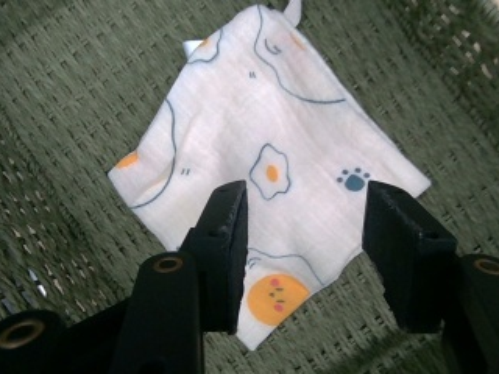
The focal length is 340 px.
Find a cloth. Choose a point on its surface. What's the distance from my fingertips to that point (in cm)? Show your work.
Where the fingertips would meet: pixel (306, 209), depth ≈ 11.4 cm
Cloth: pixel (275, 147), depth ≈ 20.3 cm
Forward = object depth - fingertip depth = 20.3 - 11.4 = 8.9 cm
Right of the fingertips ≈ -1.1 cm
Down from the fingertips ≈ -3.1 cm
Distance = √(forward² + right² + down²) = √(8.9² + (-1.1)² + (-3.1)²) = 9.5 cm
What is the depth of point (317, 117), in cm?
19.9
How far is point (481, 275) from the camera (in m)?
0.065
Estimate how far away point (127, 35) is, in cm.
22.7
